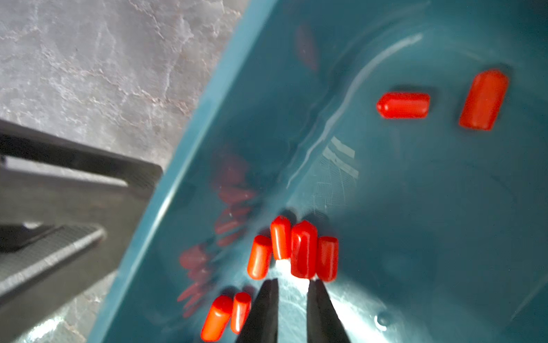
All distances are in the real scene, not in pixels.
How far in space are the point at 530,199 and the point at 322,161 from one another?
0.076m

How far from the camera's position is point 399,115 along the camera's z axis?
0.089 metres

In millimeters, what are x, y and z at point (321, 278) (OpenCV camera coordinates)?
(22, 45, 107)

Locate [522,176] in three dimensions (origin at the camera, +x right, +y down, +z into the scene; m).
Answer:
(0.090, 0.002, 0.078)

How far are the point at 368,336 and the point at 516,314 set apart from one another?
0.184 feet

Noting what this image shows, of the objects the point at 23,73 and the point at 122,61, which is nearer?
the point at 122,61

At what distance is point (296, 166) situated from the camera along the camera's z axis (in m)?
0.109

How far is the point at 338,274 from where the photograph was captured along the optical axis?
0.356 feet

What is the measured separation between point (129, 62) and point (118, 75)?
1.2cm

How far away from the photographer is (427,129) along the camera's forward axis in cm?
8.9

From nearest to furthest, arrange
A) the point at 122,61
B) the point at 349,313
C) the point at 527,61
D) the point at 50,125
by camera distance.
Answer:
the point at 527,61, the point at 349,313, the point at 122,61, the point at 50,125

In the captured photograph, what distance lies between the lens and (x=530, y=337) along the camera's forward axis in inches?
3.21

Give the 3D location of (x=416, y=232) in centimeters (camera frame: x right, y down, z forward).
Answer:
(5.9, 2.3, 9.3)

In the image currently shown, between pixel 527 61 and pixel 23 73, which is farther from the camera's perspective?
pixel 23 73

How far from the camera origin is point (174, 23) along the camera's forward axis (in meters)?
0.138

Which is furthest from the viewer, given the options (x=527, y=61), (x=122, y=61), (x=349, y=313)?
(x=122, y=61)

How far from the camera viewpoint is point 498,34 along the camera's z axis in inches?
2.95

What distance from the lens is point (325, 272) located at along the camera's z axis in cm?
10.6

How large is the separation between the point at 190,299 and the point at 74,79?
171mm

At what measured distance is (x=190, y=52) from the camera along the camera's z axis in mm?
135

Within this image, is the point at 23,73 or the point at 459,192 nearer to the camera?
the point at 459,192

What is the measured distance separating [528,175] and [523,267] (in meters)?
0.032

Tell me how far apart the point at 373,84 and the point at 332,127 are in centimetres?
2.4
